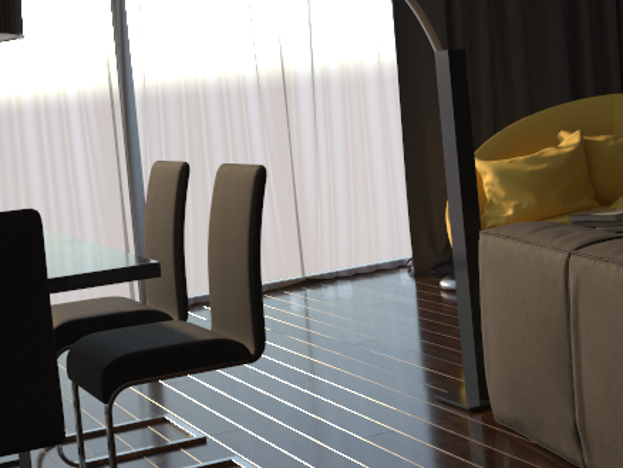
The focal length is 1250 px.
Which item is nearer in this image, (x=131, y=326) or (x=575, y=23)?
(x=131, y=326)

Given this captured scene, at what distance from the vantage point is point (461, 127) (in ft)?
14.5

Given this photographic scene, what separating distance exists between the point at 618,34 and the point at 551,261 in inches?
201

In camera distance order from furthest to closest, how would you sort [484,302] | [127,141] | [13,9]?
[127,141] > [484,302] > [13,9]

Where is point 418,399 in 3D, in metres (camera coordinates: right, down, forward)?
(0.40, 0.61, 4.68)

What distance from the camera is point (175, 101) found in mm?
7102

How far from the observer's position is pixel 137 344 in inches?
144

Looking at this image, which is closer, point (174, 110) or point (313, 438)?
point (313, 438)

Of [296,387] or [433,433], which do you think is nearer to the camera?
[433,433]

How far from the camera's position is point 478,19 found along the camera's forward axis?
773cm

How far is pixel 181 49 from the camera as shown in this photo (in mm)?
7149

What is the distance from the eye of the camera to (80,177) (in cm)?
688

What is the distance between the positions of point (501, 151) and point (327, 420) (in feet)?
8.19

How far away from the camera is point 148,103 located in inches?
279

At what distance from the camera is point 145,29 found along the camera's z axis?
7035mm

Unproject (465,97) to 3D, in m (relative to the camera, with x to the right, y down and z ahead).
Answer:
(0.55, -0.49, 4.43)

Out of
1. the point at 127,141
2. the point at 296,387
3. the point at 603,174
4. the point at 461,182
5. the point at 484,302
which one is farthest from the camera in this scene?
the point at 127,141

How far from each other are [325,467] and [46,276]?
4.57ft

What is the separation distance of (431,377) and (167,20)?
9.92 ft

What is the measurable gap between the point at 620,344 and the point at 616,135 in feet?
10.5

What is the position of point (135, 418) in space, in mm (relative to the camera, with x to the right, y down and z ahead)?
(-661, 690, 4808)

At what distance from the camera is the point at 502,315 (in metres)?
3.95

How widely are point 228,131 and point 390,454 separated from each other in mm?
3569
